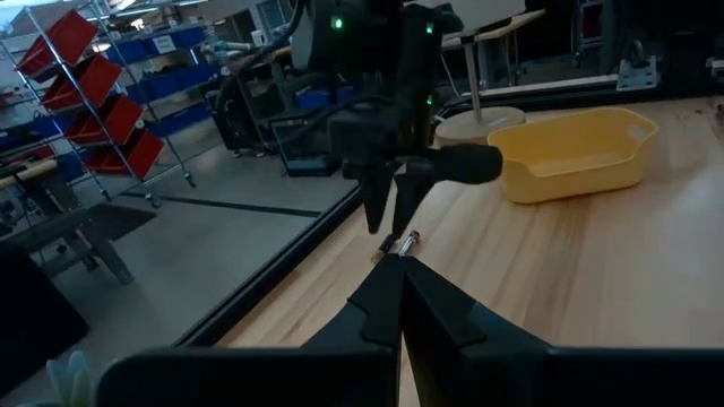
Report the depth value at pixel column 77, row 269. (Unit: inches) 102.8 inches.
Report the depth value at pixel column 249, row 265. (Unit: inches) 81.1 inches.
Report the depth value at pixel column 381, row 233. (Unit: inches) 16.9 inches.
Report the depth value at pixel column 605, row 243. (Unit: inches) 12.5 inches.
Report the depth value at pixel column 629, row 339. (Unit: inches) 9.3 inches.
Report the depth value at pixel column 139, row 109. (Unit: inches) 126.7 inches.
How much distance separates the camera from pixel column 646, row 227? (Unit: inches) 12.6 inches.
